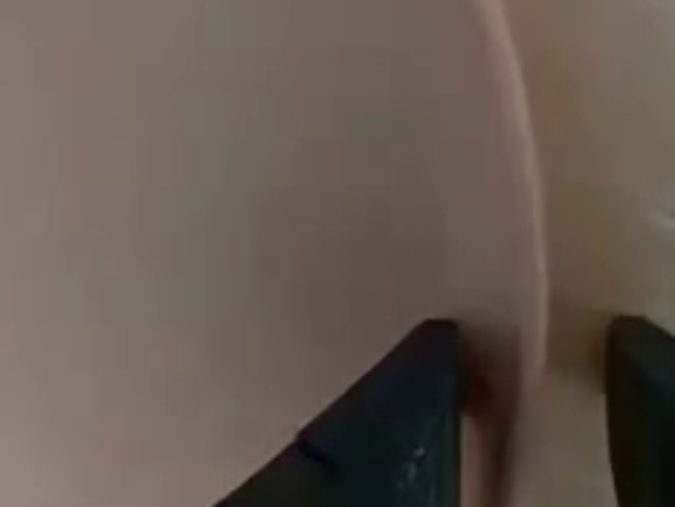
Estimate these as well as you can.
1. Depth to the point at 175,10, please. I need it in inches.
Close to 4.4 inches.
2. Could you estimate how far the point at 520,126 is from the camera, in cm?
Depth: 10.3 centimeters.
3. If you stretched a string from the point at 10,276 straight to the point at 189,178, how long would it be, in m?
That's roughly 0.029 meters.
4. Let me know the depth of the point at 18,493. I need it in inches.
5.4 inches or so.
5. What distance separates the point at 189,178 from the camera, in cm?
Depth: 11.7 centimeters.
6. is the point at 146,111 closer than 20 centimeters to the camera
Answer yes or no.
yes
